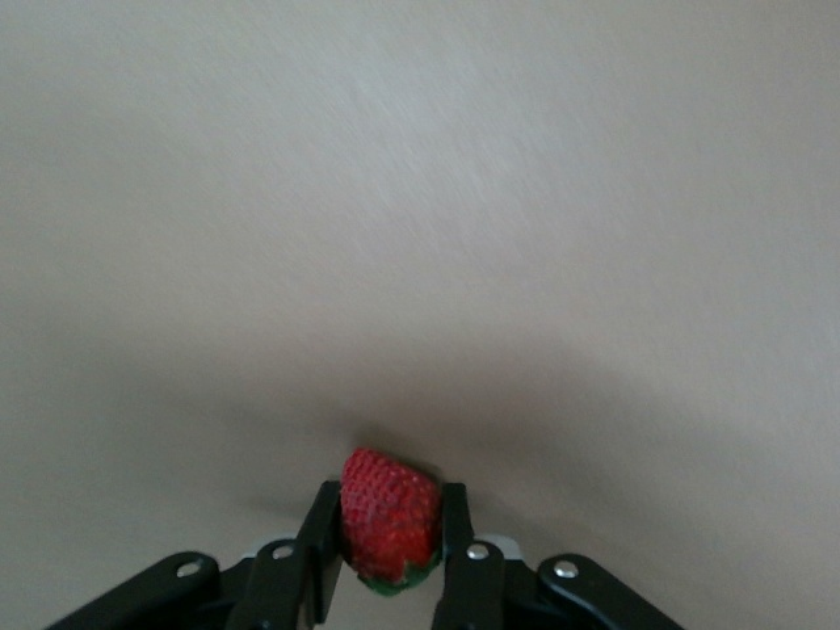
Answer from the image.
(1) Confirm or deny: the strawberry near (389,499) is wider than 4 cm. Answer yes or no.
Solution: no
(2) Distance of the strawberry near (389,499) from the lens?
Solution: 5.3 in
